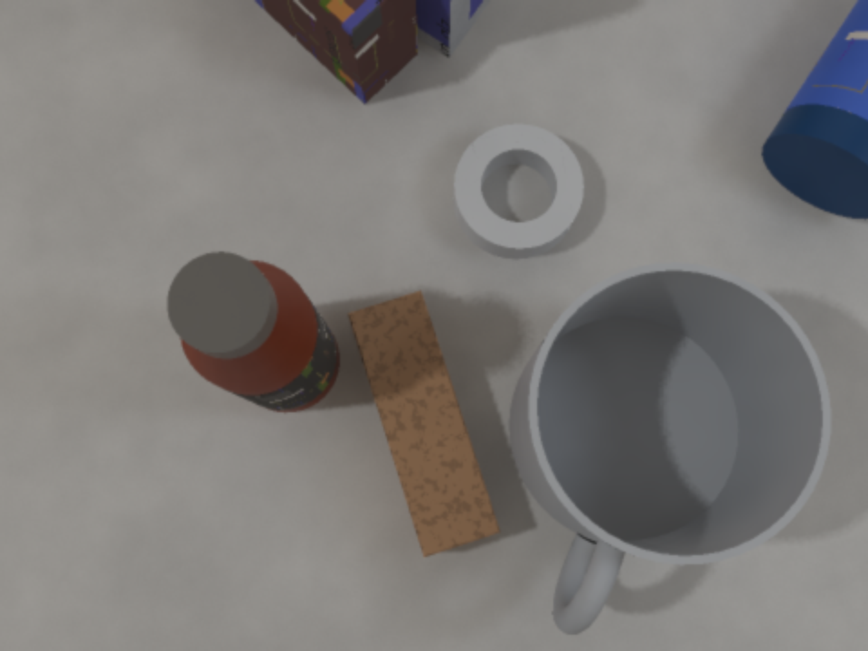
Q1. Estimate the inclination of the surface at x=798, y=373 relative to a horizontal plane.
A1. 90 deg

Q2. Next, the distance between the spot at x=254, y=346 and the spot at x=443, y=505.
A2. 4.8 inches

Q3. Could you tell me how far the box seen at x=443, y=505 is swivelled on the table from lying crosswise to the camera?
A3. 72 deg

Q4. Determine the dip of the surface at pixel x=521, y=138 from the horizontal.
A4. 0 deg

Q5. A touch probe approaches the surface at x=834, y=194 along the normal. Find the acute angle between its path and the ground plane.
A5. 0 deg

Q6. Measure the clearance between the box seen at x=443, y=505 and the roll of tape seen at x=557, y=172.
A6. 1.4 inches

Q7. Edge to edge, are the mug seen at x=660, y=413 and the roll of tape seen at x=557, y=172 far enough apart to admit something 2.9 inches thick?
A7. no

